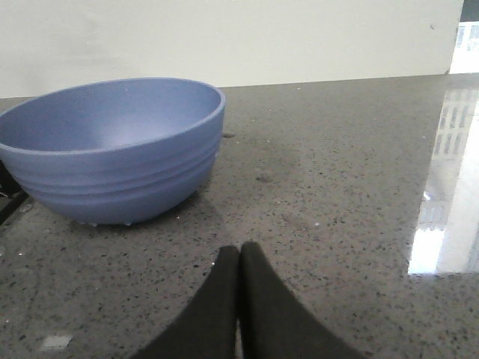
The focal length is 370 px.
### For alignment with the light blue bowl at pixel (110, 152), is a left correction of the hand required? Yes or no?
Yes

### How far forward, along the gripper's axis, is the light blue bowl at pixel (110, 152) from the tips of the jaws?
7.9 centimeters

